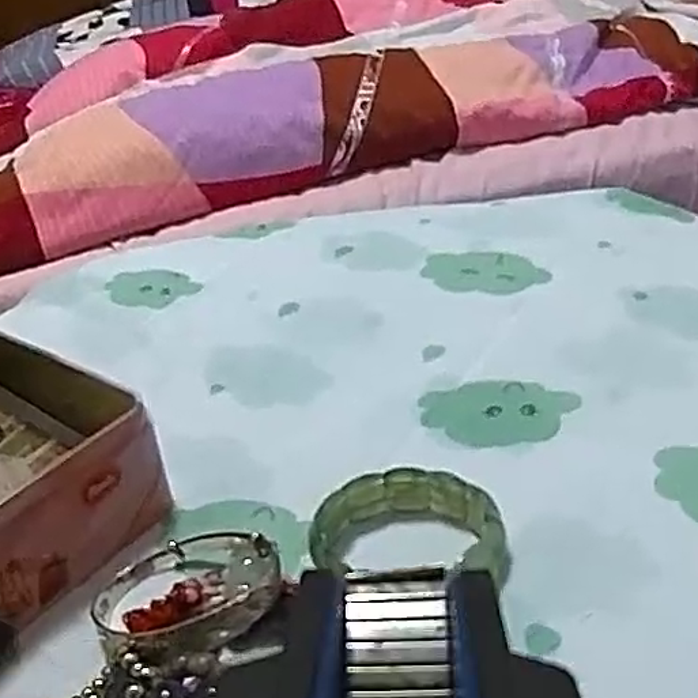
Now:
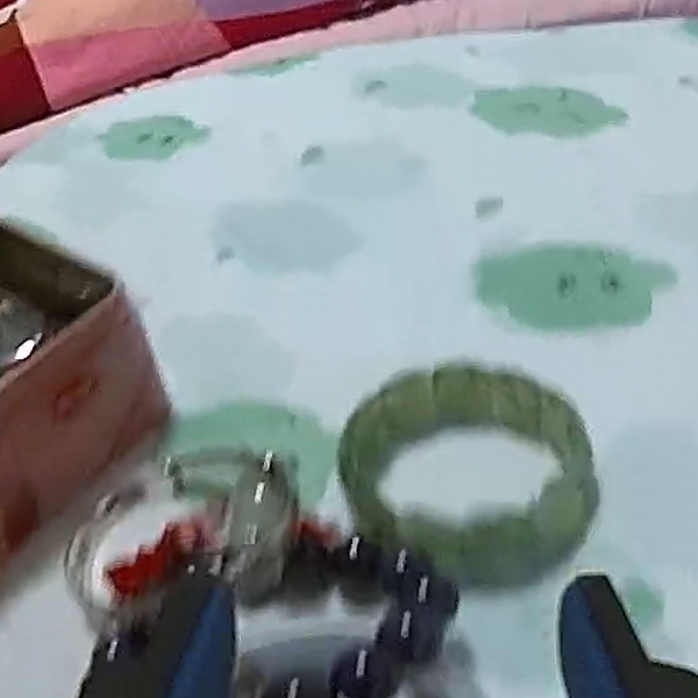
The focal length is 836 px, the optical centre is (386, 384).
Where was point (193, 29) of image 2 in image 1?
[178, 190]
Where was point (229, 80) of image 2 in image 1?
[214, 242]
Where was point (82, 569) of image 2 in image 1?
[106, 618]
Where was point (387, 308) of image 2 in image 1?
[348, 431]
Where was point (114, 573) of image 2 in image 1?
[132, 621]
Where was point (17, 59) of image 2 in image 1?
[14, 206]
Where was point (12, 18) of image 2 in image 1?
[10, 167]
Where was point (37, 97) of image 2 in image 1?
[32, 244]
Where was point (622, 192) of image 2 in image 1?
[543, 338]
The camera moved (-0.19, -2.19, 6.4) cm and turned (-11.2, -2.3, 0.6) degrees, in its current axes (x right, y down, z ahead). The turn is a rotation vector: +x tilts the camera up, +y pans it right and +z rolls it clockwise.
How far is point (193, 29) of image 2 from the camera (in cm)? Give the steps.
In image 1: (178, 190)
Lens distortion: too large to triangulate
Depth ~ 84.2 cm
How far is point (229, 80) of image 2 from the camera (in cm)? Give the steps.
In image 1: (214, 242)
Lens distortion: too large to triangulate
Depth ~ 42.2 cm
